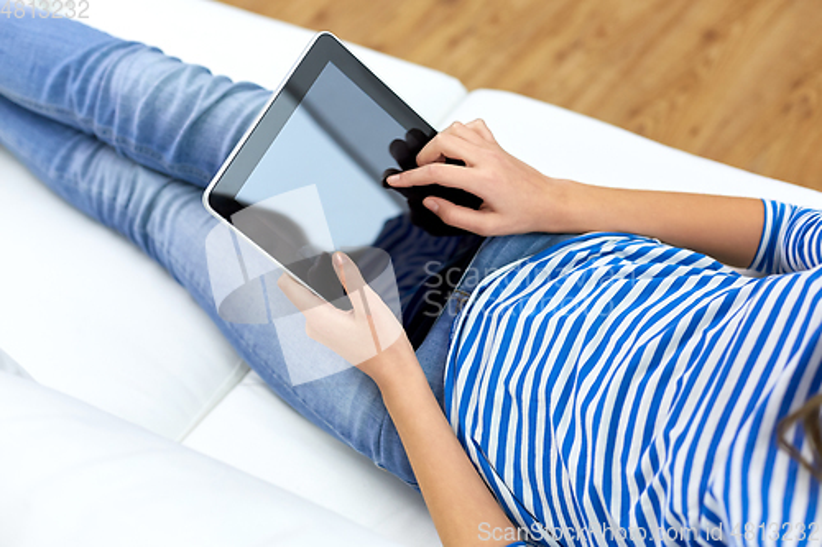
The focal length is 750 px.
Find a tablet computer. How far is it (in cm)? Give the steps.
Position in the image: (342, 184)
Opposite edges: (273, 96), (438, 312)
Span in pixels = sqrt((438 - 273)^2 + (312 - 96)^2) = 272 px
Actual span: about 23.0 cm
Depth = focal length * actual span / span in pixels = 750 * 23.0 / 272 = 63.4 cm
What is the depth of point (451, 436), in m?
0.61
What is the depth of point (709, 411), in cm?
49.7
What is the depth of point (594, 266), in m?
0.63
